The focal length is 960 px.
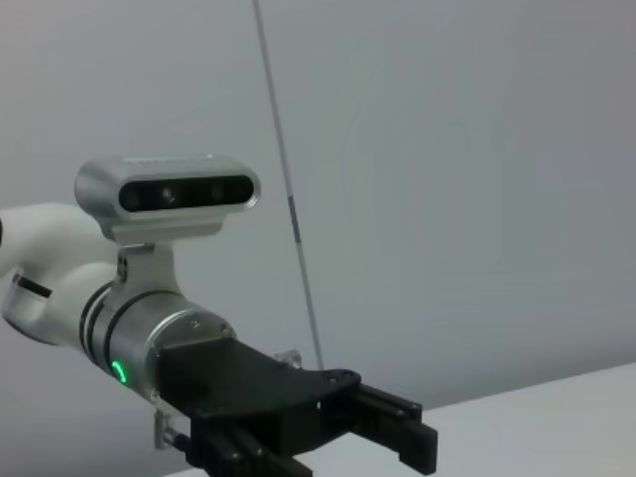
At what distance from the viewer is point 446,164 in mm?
890

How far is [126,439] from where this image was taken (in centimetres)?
85.9

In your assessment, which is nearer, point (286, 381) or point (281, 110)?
point (286, 381)

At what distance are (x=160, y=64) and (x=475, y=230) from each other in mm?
325

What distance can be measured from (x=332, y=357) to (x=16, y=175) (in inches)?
12.67

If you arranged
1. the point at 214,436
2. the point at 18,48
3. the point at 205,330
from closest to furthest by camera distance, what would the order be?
the point at 214,436
the point at 205,330
the point at 18,48

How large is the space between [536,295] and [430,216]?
13.1 cm

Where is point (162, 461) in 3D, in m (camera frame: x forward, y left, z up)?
(0.861, 0.138, -0.199)

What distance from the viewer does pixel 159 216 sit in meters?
0.499

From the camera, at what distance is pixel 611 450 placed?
27.23 inches

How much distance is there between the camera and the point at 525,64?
891 millimetres

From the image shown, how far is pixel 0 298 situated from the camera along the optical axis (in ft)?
2.707

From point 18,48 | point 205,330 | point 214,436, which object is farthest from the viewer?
point 18,48

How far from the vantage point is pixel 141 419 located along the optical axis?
2.819 ft

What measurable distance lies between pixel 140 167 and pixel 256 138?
36.5 centimetres

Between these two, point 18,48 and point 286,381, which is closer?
point 286,381

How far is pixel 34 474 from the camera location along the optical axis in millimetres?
846

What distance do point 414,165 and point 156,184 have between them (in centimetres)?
42.8

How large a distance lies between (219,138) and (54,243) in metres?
0.304

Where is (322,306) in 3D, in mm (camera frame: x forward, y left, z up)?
(886, -4, -63)

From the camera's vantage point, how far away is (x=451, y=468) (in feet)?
2.325

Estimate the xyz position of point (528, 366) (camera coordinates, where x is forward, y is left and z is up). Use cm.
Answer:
(92.0, -20.3, -12.4)

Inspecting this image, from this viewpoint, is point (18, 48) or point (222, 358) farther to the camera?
point (18, 48)
